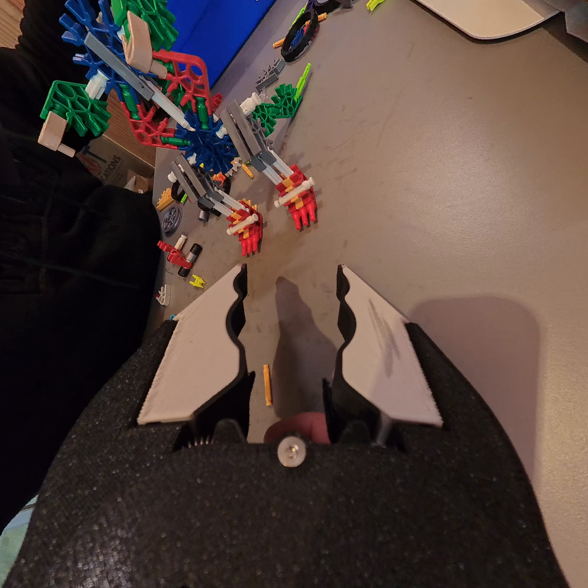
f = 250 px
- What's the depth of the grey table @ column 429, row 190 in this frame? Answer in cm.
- 13.6 cm.
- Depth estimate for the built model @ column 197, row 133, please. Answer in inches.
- 5.8 in.
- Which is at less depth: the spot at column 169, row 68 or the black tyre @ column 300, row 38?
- The spot at column 169, row 68.
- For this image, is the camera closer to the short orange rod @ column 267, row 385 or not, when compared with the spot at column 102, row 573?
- No.
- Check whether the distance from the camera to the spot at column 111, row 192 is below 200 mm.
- No.
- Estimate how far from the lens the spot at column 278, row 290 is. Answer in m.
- 0.184 m.
